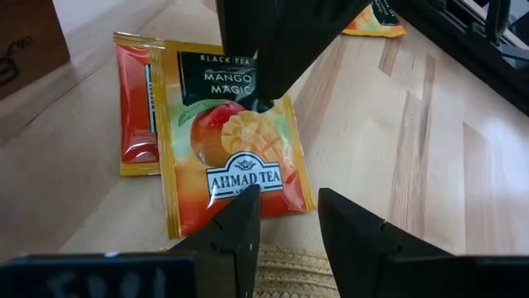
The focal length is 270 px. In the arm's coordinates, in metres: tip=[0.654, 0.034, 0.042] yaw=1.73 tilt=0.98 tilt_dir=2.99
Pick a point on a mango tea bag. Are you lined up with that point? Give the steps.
Mango tea bag: pixel (232, 161)
Where the gripper would land if lowered straight down: (282, 204)
Offset right in the image ≈ -0.025 m
Offset up in the image ≈ 0.013 m
Image right, in the arm's axes = (cos(yaw), sin(yaw)) = (cos(1.73), sin(1.73)) = (-0.159, 0.987)
Image up, in the arm's axes = (-sin(yaw), cos(yaw)) = (-0.987, -0.159)
Move = offset right * image right + offset up * image up = -0.025 * (-0.159, 0.987) + 0.013 * (-0.987, -0.159) = (-0.009, -0.027) m
Target = tip + move = (0.654, 0.034) + (-0.009, -0.027) = (0.645, 0.007) m
Length of the move = sqrt((-0.009)^2 + (-0.027)^2) = 0.028 m
Lined up (within 0.02 m)? 0.028 >= 0.02, so no
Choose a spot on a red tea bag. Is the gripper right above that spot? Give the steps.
Red tea bag: pixel (136, 112)
Where the gripper would land if lowered straight down: (282, 204)
Offset right in the image ≈ -0.065 m
Offset up in the image ≈ 0.028 m
Image right, in the arm's axes = (cos(yaw), sin(yaw)) = (cos(1.73), sin(1.73)) = (-0.159, 0.987)
Image up, in the arm's axes = (-sin(yaw), cos(yaw)) = (-0.987, -0.159)
Move = offset right * image right + offset up * image up = -0.065 * (-0.159, 0.987) + 0.028 * (-0.987, -0.159) = (-0.017, -0.069) m
Target = tip + move = (0.654, 0.034) + (-0.017, -0.069) = (0.637, -0.035) m
Length of the move = sqrt((-0.017)^2 + (-0.069)^2) = 0.071 m
Lined up (within 0.02 m)? 0.071 >= 0.02, so no
